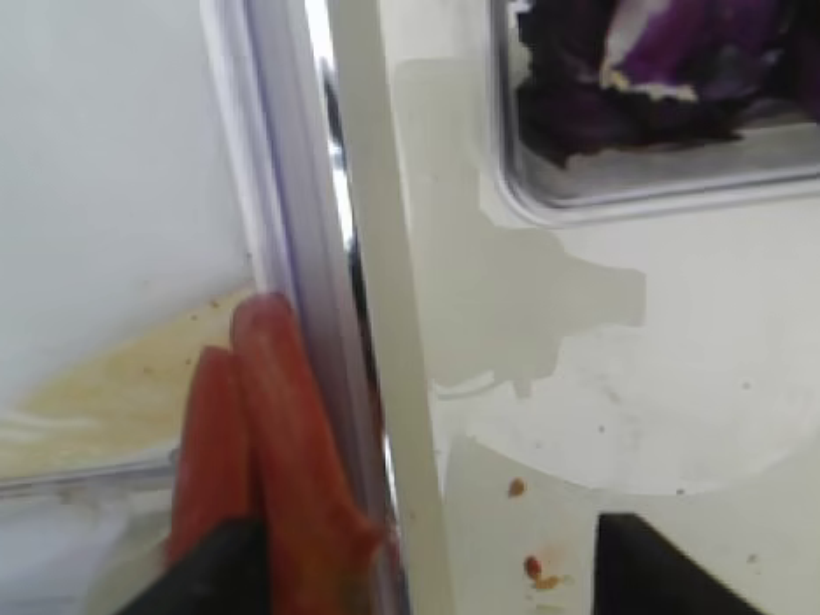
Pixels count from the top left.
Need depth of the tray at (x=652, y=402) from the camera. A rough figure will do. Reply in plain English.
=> The camera's distance to the tray at (x=652, y=402) comes out to 18 cm.
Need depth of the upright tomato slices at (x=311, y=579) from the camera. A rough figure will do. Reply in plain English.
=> The camera's distance to the upright tomato slices at (x=311, y=579) comes out to 14 cm.
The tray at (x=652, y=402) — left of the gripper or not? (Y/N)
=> N
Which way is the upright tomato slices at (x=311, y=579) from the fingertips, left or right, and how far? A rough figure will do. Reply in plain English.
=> Measured left/right from the fingertips, the upright tomato slices at (x=311, y=579) sit 2 cm to the left.
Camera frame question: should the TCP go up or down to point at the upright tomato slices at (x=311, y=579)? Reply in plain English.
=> In image space, the end effector points at the upright tomato slices at (x=311, y=579) after moving down.
